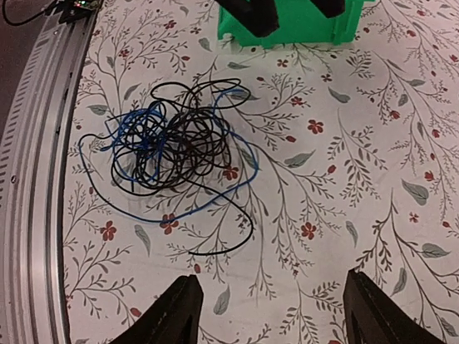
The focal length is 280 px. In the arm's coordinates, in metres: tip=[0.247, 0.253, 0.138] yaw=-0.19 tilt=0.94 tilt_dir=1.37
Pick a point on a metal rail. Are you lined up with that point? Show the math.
Metal rail: pixel (32, 153)
Where the gripper would land, going straight down: (268, 286)
Offset right in the image ~ -0.288 m
Offset up in the image ~ 0.123 m
Image right, in the arm's axes = (cos(yaw), sin(yaw)) = (cos(-0.19), sin(-0.19)) = (0.982, -0.189)
Image up, in the arm's axes = (-sin(yaw), cos(yaw)) = (0.189, 0.982)
Move = offset right * image right + offset up * image up = -0.288 * (0.982, -0.189) + 0.123 * (0.189, 0.982) = (-0.260, 0.175) m
Target = tip + move = (0.247, 0.253) + (-0.260, 0.175) = (-0.013, 0.428) m
Distance to move = sqrt((-0.260)**2 + 0.175**2) = 0.313 m
Lined up (within 0.02 m)? 0.313 >= 0.02, so no
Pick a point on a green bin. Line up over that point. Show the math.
Green bin: pixel (303, 24)
Where the gripper would land, going straight down: (268, 286)
Offset right in the image ~ 0.046 m
Offset up in the image ~ 0.270 m
Image right, in the arm's axes = (cos(yaw), sin(yaw)) = (cos(-0.19), sin(-0.19)) = (0.982, -0.189)
Image up, in the arm's axes = (-sin(yaw), cos(yaw)) = (0.189, 0.982)
Move = offset right * image right + offset up * image up = 0.046 * (0.982, -0.189) + 0.270 * (0.189, 0.982) = (0.096, 0.256) m
Target = tip + move = (0.247, 0.253) + (0.096, 0.256) = (0.343, 0.509) m
Distance to move = sqrt(0.096**2 + 0.256**2) = 0.273 m
Lined up before moving (within 0.02 m)? 0.273 >= 0.02, so no
